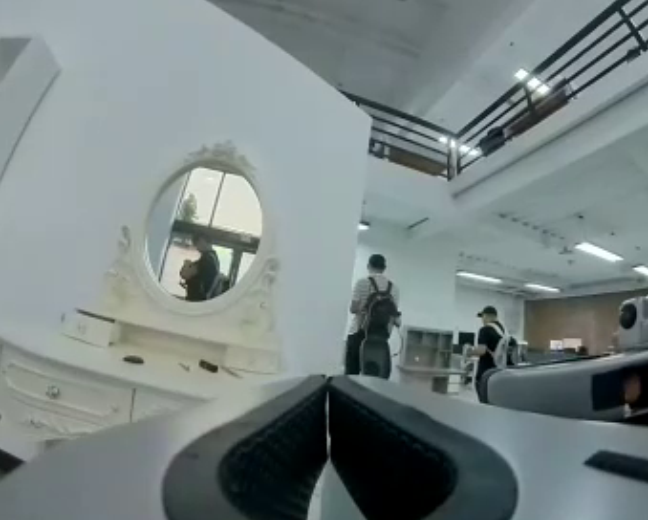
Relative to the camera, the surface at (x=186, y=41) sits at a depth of 3.8 feet.
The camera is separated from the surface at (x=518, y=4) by 7.9 feet.
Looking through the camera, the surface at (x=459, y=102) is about 13.8 feet away.
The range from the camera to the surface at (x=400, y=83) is 15.5 feet.
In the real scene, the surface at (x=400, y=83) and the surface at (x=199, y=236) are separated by 17.1 feet, point to point.
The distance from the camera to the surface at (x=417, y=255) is 14.8 feet.
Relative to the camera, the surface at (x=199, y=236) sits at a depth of 3.6 feet.
